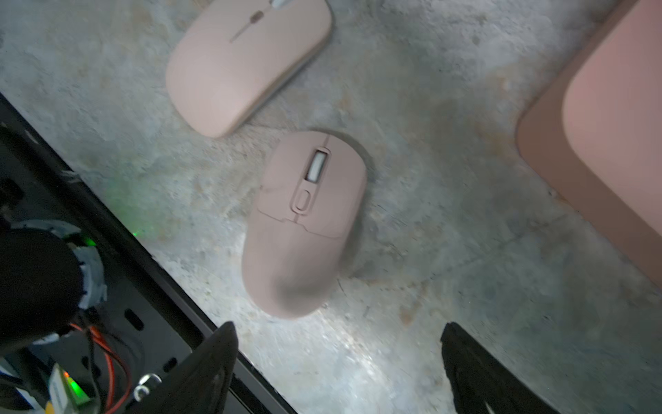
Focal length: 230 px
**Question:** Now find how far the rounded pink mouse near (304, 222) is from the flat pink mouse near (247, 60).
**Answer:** ~94 millimetres

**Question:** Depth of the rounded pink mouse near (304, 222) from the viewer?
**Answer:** ~123 millimetres

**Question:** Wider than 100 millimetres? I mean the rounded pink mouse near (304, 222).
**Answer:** No

